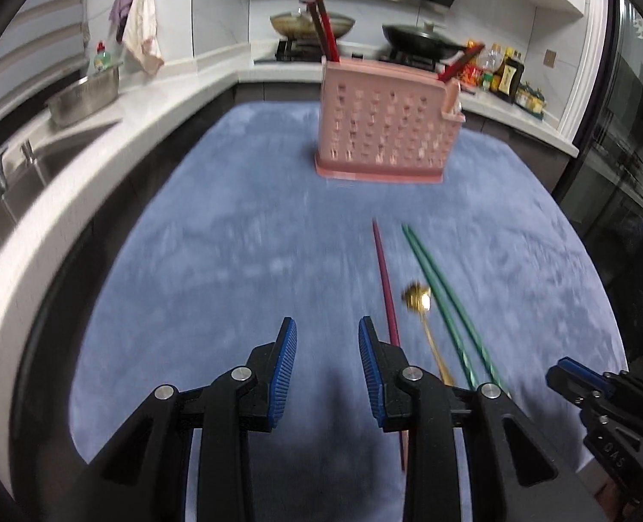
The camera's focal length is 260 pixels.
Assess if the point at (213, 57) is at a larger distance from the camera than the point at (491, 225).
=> Yes
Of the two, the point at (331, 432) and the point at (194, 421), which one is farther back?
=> The point at (331, 432)
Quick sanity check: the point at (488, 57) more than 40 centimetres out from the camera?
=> Yes
